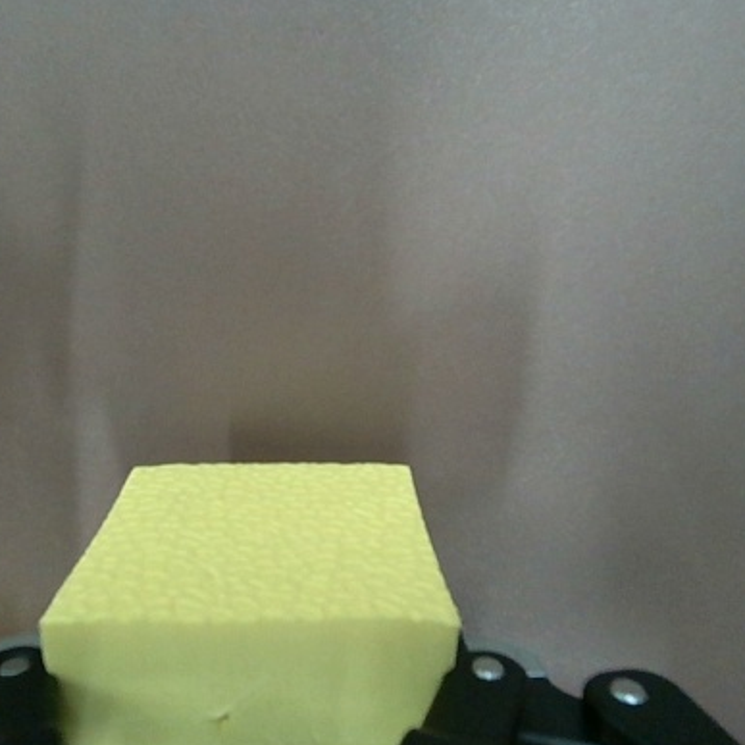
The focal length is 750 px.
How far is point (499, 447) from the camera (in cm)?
17.1
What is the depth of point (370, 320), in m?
0.166
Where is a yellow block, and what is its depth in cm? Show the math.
Pixel: (253, 632)
Opposite edges: (41, 630), (459, 630)
Apparent size = 459 - 41 = 418 px
Actual size ≈ 6.1 cm
Distance from the camera = focal length × actual size / apparent size = 750 × 6.1 / 418 = 10.9 cm
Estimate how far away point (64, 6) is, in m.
0.155
